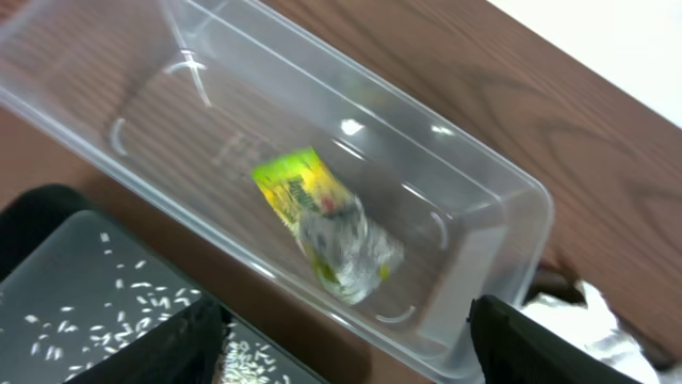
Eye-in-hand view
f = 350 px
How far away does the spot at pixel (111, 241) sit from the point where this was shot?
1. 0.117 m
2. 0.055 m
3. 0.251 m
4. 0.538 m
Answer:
3
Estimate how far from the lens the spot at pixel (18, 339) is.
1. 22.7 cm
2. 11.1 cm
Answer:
1
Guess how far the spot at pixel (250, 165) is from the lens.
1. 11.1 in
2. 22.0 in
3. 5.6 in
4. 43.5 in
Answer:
1
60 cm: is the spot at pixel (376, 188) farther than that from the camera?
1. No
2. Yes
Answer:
1
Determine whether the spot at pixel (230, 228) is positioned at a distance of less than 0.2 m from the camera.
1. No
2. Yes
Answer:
1
